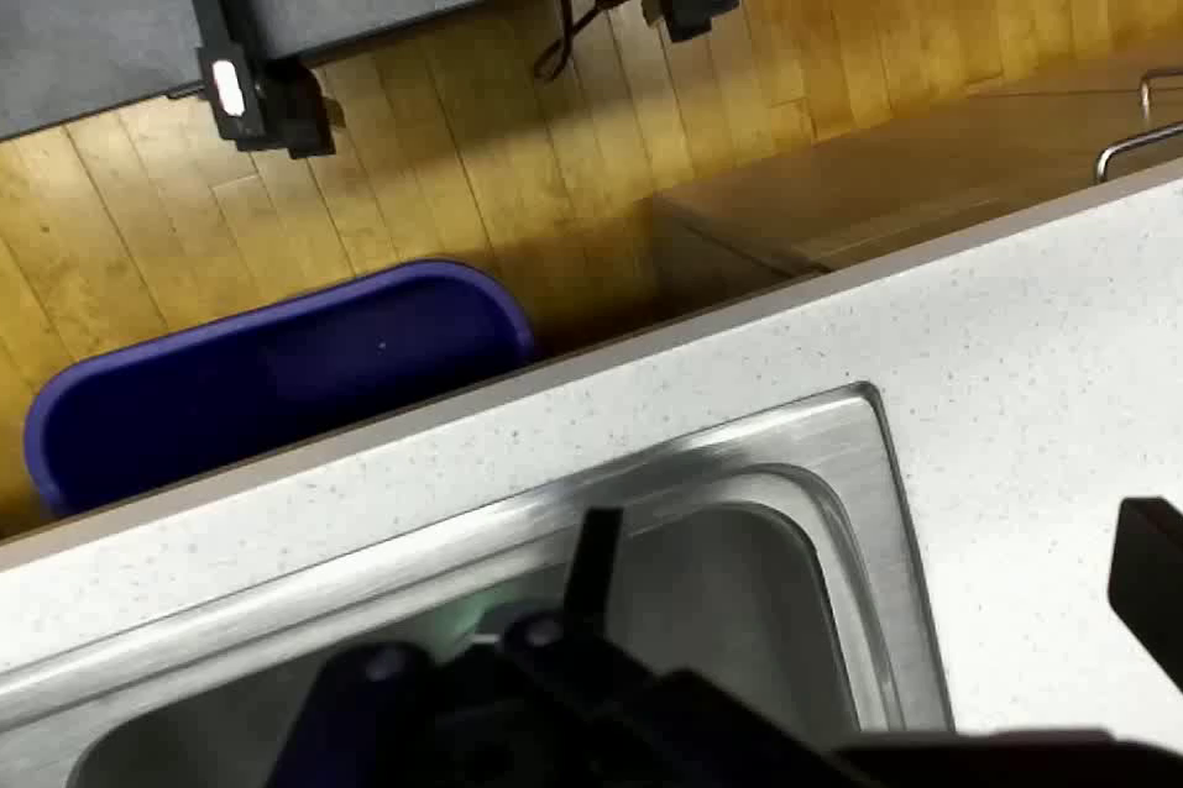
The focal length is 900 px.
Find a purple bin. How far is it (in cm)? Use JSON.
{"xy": [283, 372], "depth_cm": 102.5}
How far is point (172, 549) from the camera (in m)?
0.365
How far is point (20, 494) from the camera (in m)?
1.143
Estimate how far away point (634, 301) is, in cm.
124.3
